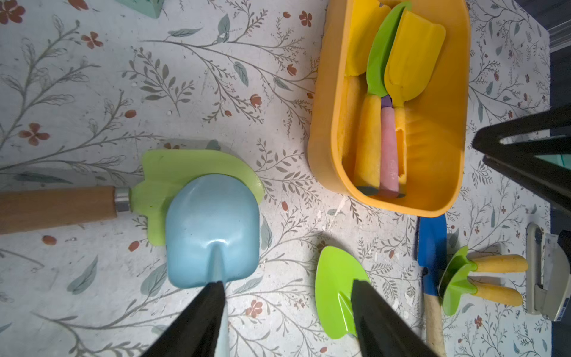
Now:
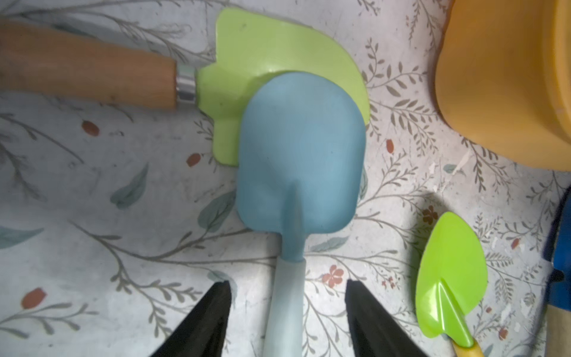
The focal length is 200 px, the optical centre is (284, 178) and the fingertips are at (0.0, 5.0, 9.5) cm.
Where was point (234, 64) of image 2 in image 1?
[158, 179]
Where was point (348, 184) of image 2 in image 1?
[252, 240]
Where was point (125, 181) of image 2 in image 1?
[79, 272]
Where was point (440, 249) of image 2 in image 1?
[329, 271]
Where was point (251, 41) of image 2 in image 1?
[169, 163]
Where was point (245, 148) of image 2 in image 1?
[172, 232]
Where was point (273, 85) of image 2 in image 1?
[189, 186]
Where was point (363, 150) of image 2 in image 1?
[258, 216]
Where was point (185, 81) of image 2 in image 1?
[121, 199]
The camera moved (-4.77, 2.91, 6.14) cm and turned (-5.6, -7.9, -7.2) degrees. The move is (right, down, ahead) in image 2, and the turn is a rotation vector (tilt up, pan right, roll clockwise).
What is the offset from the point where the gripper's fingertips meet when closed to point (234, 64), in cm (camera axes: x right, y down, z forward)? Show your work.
Match in image 1: (158, 179)
Lens distortion: small, but non-square pixels can throw off triangulation
Depth ≈ 10.4 cm
Right of the camera ≈ -2.6 cm
Down from the camera ≈ -5.5 cm
Offset = (right, down, depth) − fingertips = (-2.6, -5.5, 10.4) − (0.0, 5.0, 9.5) = (-2.6, -10.5, 0.9) cm
If I closed now, would that point be between the fingertips? no
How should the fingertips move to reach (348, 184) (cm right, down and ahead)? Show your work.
Match in image 1: (252, 240)
Lens distortion: small
Without the rotation = (252, 240) rotated by (5.6, 7.9, 7.2) degrees = (274, 216)
Disparity in x = 274 − 348 = -74 px
Pixels from centre = 274 − 284 = -10 px
Depth = (focal length × move right − pixels from centre × move ahead) ÷ disparity = (200 × (-4.77) − (-10) × 6.14) ÷ (-74) = (-954 − (-61.4)) ÷ (-74) = -892.6 ÷ (-74) = 12.1 cm
Right of the camera = (x − centre x) × depth ÷ focal length = (348 − 284) × 12.1 ÷ 200 = 3.9 cm
Down from the camera = (y − centre y) × depth ÷ focal length = (184 − 178) × 12.1 ÷ 200 = 0.4 cm
Offset = (right, down, depth) − fingertips = (3.9, 0.4, 12.1) − (0.0, 5.0, 9.5) = (3.9, -4.6, 2.6) cm
If I closed now, would that point be between the fingertips? no
